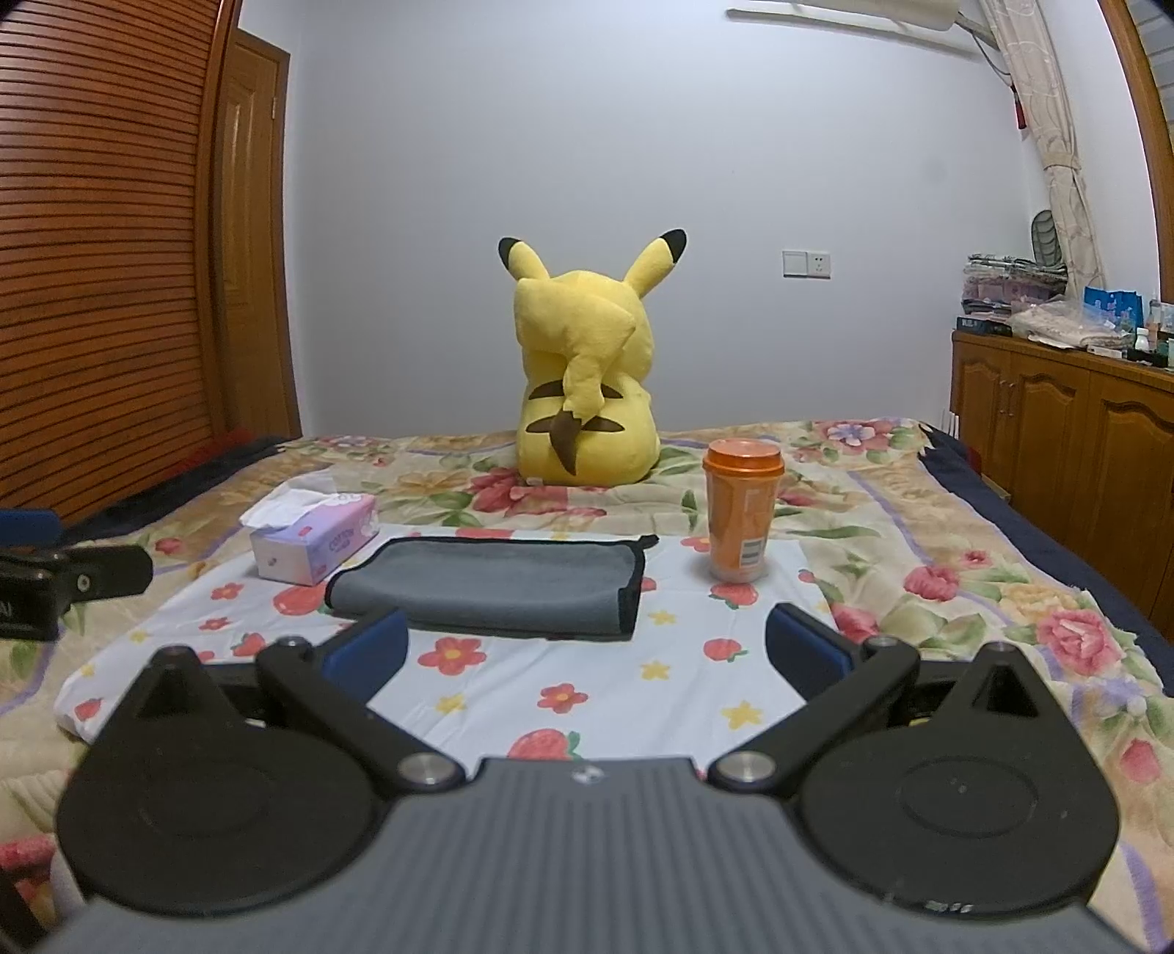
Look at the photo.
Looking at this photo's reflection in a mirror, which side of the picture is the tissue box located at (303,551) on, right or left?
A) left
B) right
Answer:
B
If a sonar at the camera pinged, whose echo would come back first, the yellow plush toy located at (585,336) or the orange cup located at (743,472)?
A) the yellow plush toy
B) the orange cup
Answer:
B
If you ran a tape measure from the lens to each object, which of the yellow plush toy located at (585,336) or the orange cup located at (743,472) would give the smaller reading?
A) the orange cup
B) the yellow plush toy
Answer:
A
